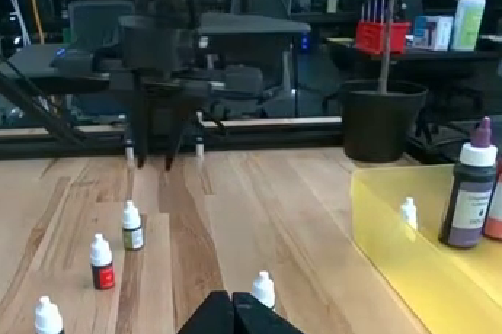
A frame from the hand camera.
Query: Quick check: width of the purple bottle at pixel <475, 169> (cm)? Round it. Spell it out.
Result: Four centimetres.
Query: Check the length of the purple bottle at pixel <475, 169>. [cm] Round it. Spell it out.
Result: Twelve centimetres.
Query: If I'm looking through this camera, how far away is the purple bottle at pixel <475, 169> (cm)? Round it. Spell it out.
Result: Forty-two centimetres.
